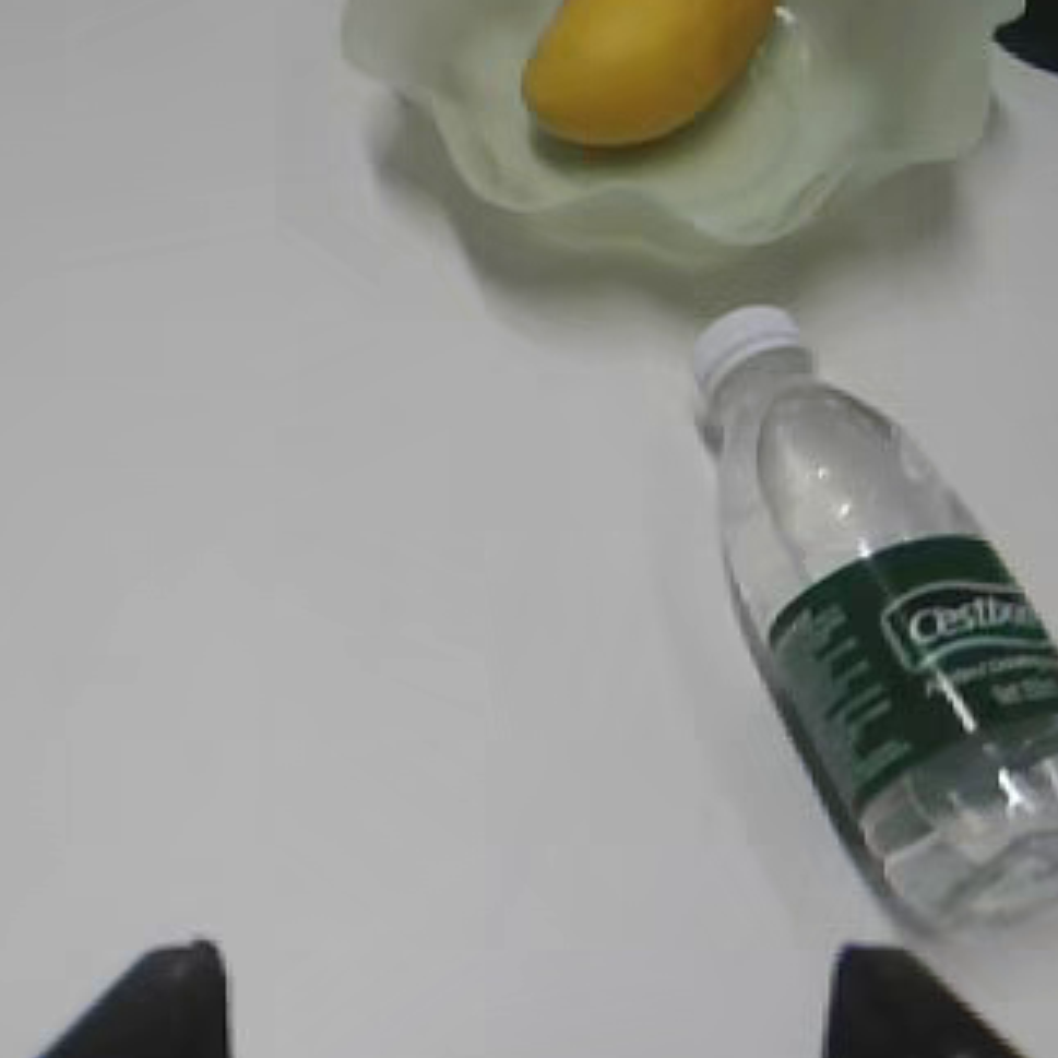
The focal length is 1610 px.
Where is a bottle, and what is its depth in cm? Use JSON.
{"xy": [954, 735], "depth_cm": 34.9}
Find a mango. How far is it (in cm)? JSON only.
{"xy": [663, 18], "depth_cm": 50.1}
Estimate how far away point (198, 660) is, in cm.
42.1
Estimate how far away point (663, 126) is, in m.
0.514
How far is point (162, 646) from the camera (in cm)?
42.3
